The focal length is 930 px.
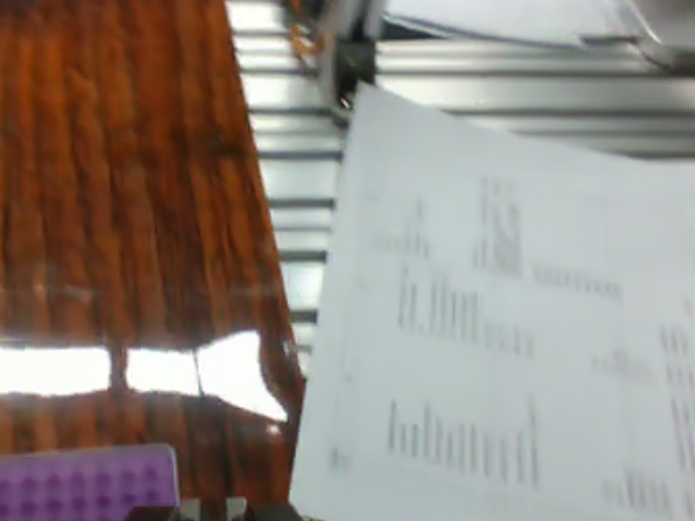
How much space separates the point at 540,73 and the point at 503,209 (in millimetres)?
145

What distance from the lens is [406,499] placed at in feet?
1.335

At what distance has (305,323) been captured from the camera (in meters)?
0.463

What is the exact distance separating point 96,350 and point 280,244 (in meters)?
0.118

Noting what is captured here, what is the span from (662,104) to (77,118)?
379 mm

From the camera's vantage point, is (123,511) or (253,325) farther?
(253,325)

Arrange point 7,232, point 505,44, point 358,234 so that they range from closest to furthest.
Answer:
1. point 7,232
2. point 358,234
3. point 505,44

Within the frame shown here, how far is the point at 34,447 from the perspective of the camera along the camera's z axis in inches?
15.28

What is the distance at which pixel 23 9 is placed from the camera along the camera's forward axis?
1.945 ft

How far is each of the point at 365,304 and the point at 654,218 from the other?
0.192 meters

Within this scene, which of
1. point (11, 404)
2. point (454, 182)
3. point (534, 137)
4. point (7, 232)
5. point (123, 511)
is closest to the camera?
point (123, 511)

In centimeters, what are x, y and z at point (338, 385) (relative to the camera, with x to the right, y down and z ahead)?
(-0.4, 5.9, 44.0)

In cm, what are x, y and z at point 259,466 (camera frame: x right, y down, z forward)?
(-3.8, 8.9, 40.5)

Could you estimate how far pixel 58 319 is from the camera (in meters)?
0.435

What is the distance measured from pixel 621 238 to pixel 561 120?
0.338 ft

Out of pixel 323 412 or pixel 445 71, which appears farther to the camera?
pixel 445 71

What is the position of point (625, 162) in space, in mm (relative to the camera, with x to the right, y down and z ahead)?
(167, -60, 594)

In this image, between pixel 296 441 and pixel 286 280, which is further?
pixel 286 280

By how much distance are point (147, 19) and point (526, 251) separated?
0.289 m

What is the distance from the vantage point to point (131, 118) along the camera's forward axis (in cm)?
54.0

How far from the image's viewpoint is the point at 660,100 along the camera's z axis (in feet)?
2.129

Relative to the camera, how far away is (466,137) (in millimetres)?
580

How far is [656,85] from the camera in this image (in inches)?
25.96
